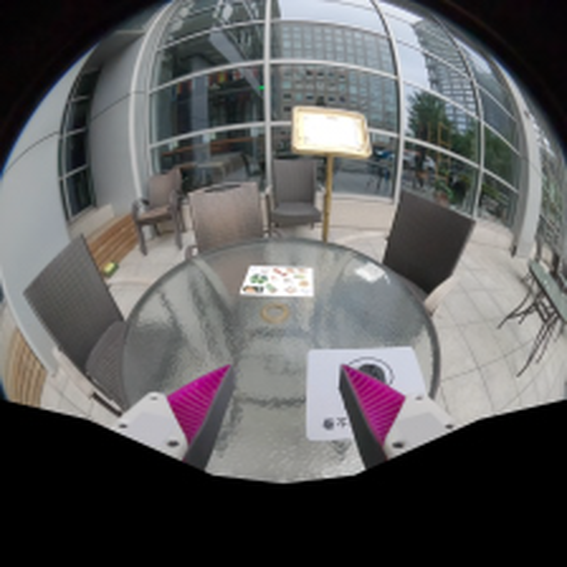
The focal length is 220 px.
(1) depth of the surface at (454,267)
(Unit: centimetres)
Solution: 93.4 cm, roughly.
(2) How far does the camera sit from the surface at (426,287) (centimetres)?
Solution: Approximately 109.8 cm.
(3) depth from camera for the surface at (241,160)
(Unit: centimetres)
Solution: 267.1 cm or so.
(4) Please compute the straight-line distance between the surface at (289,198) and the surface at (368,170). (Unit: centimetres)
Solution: approx 129.7 cm
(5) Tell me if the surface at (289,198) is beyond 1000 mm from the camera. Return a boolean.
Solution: true
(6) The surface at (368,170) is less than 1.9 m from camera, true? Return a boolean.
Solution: false
